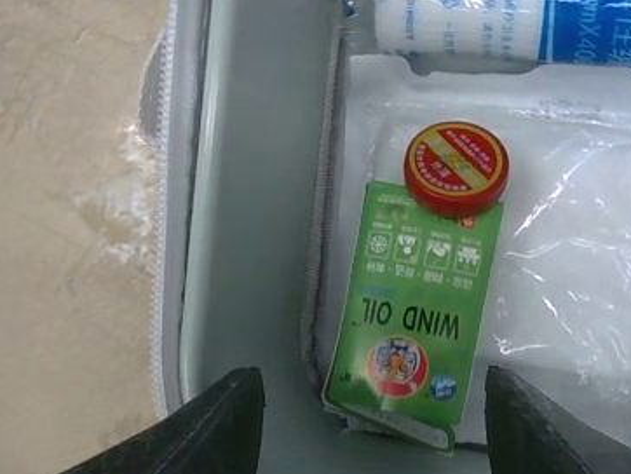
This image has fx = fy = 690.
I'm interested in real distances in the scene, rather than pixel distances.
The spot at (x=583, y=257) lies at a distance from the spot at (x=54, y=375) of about eighteen centimetres.
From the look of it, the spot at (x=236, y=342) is fifteen centimetres from the camera.
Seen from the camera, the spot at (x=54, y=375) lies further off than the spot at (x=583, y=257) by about eight centimetres.
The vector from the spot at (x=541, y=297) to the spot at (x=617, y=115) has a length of five centimetres.
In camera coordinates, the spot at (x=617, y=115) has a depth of seventeen centimetres.
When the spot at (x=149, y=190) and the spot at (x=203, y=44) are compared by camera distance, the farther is the spot at (x=149, y=190).
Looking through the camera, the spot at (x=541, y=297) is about seventeen centimetres away.
